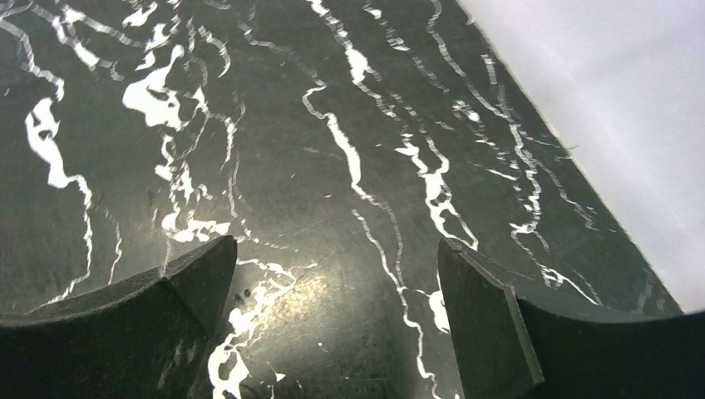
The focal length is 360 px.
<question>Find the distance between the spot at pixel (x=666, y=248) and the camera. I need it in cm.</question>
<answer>23.1 cm</answer>
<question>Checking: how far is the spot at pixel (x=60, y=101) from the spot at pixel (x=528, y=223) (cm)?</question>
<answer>27.1 cm</answer>
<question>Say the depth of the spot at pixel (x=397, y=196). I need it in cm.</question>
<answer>20.7 cm</answer>
